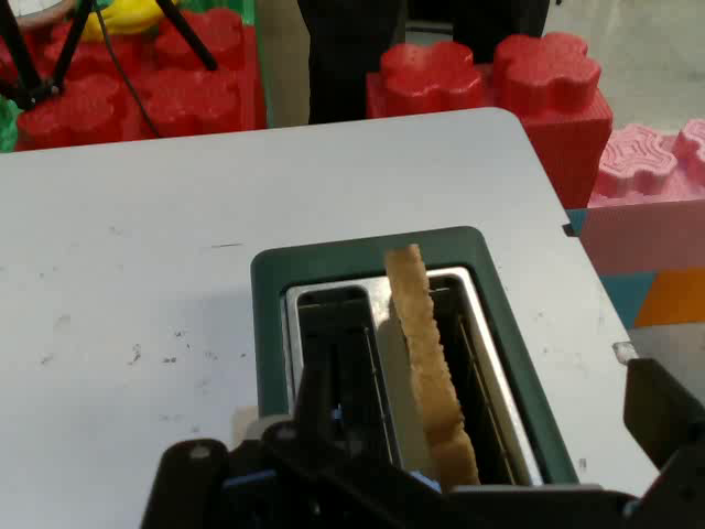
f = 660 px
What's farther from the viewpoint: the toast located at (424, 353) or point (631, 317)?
Point (631, 317)

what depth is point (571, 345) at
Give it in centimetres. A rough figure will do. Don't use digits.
Fifty centimetres

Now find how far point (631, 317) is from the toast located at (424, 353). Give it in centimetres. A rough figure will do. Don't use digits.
One hundred five centimetres

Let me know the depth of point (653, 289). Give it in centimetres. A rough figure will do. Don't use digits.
One hundred thirteen centimetres

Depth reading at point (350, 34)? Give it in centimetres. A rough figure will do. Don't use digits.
Ninety-three centimetres

